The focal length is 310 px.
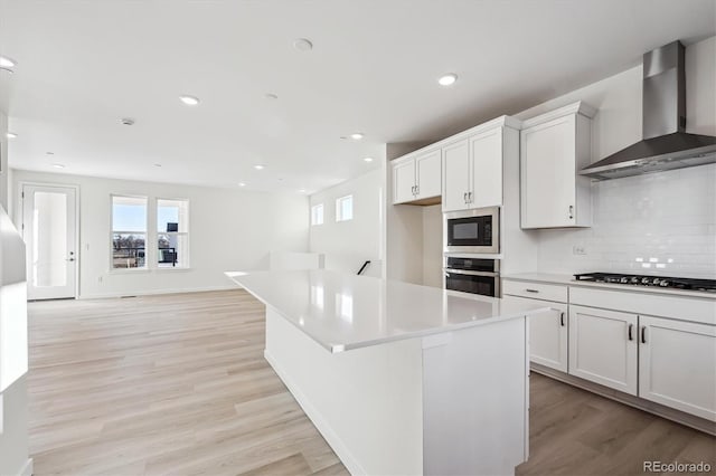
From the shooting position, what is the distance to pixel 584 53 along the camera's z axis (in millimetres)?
2232

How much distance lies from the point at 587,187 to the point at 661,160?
1.94 feet

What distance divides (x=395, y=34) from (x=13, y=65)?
2.79 m

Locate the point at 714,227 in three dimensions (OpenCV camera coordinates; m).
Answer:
(2.37, -0.07, 2.09)

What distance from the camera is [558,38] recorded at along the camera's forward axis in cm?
206

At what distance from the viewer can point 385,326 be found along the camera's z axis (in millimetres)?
1078

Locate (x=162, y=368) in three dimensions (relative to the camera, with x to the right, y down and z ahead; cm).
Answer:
(-185, 124, 297)

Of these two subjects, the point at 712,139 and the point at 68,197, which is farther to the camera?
the point at 68,197

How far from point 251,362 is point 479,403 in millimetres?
2432

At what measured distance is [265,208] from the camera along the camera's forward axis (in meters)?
8.22

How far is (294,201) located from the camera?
28.1 ft

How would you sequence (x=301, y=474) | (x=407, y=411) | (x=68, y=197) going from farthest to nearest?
1. (x=68, y=197)
2. (x=301, y=474)
3. (x=407, y=411)

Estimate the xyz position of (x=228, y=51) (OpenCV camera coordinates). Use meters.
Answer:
(-0.91, -1.31, 2.20)

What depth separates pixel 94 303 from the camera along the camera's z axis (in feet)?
19.6

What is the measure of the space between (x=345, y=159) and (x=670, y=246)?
3.92m

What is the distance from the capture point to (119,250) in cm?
681

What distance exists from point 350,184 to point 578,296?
479cm

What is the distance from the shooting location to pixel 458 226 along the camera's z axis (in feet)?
10.9

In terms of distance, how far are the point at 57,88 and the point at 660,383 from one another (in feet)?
16.7

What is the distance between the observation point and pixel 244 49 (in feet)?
7.14

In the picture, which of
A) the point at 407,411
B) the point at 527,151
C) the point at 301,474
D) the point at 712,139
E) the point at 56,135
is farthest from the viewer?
the point at 56,135

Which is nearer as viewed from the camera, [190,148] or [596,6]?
[596,6]

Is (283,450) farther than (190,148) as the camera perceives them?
No
